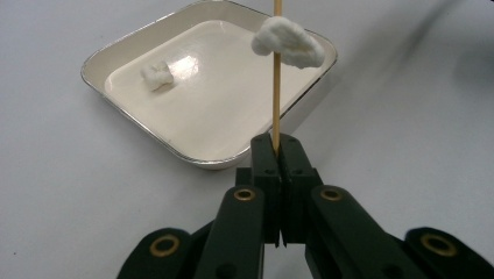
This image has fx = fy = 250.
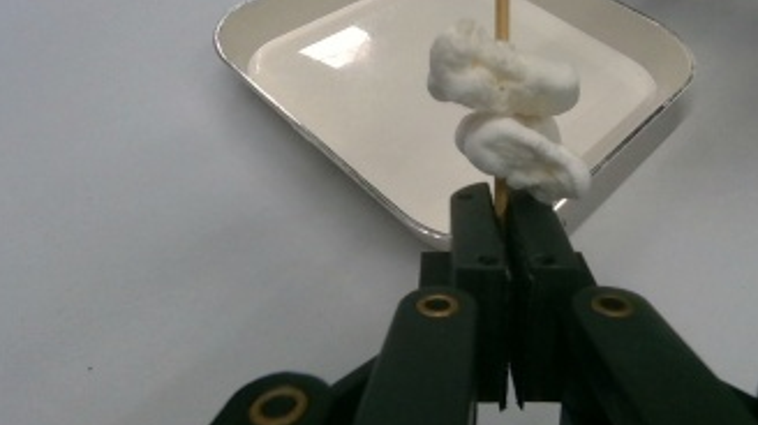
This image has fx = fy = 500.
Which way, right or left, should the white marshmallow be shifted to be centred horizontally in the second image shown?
left
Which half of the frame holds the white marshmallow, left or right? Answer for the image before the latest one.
left
